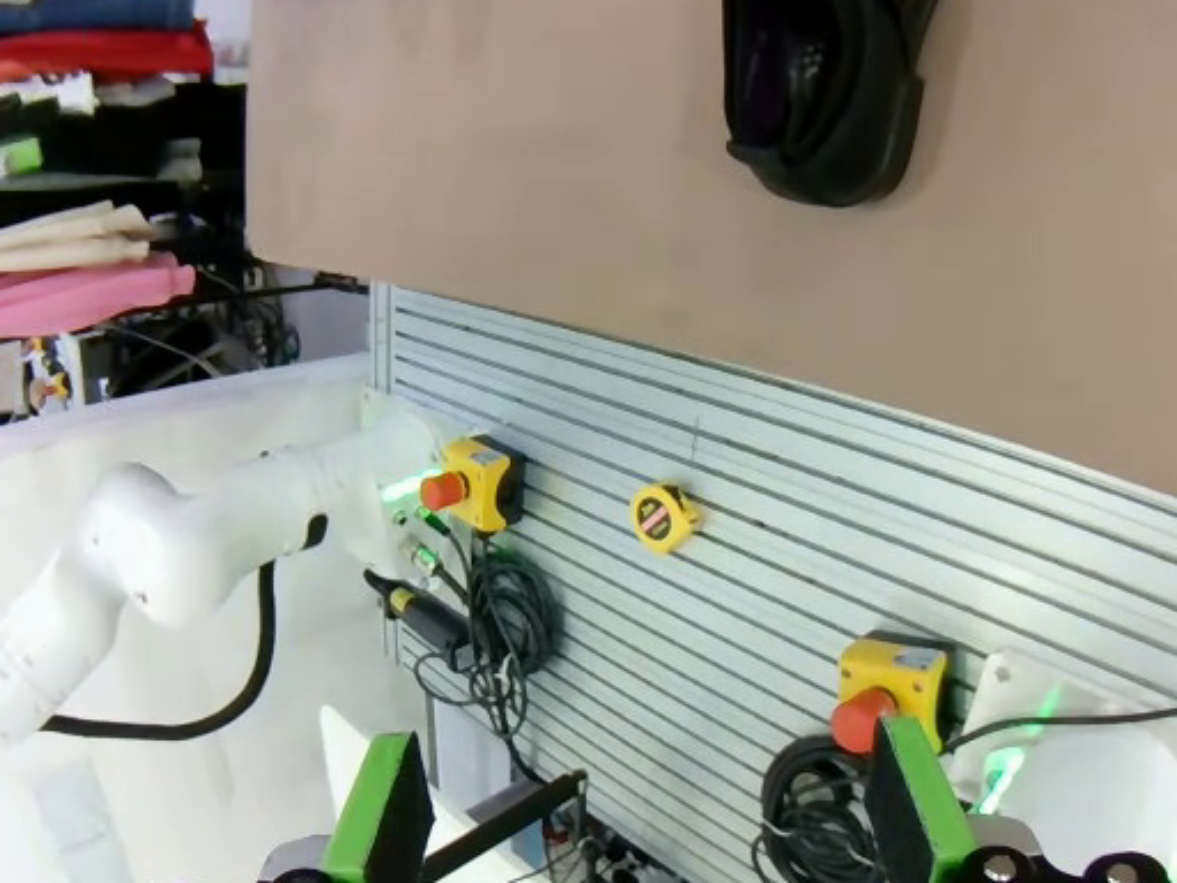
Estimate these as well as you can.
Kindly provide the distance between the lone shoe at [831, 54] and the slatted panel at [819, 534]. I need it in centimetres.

About 39.7 centimetres.

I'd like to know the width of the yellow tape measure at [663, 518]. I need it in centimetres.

About 6.1 centimetres.

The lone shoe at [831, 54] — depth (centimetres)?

About 33.4 centimetres.

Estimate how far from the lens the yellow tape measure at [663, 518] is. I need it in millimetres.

About 737 millimetres.

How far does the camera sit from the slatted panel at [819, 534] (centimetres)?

About 65.5 centimetres.

